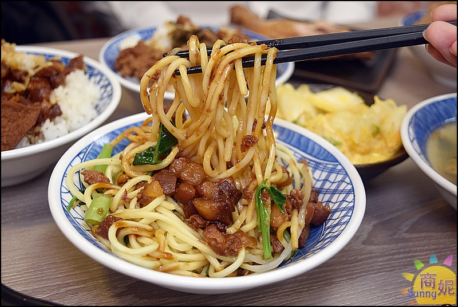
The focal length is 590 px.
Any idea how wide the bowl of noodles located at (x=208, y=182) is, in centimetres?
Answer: 16.3 centimetres
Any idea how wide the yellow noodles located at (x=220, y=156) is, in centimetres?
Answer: 12.6 centimetres
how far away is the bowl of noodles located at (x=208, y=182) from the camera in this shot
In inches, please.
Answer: 12.1 inches
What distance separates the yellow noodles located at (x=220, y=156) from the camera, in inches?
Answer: 12.4 inches
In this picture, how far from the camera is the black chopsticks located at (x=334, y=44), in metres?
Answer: 0.308 metres
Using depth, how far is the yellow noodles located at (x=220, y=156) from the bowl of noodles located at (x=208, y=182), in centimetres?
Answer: 1.8 centimetres
